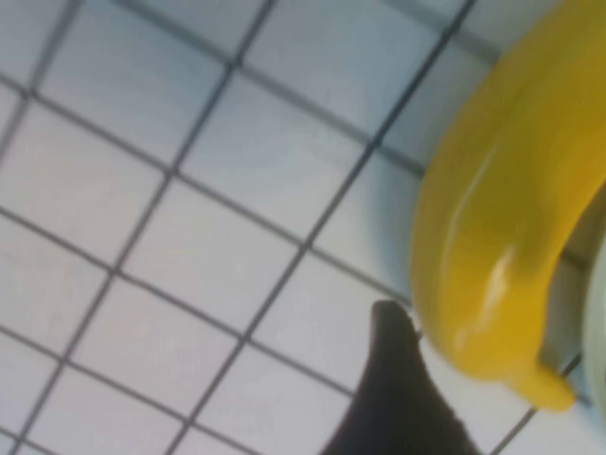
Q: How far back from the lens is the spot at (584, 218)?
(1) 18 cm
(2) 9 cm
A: 1
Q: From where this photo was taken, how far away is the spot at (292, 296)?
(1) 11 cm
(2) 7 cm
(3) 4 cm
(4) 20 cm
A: 4
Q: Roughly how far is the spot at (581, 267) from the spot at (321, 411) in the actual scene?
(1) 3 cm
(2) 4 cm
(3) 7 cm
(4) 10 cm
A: 4
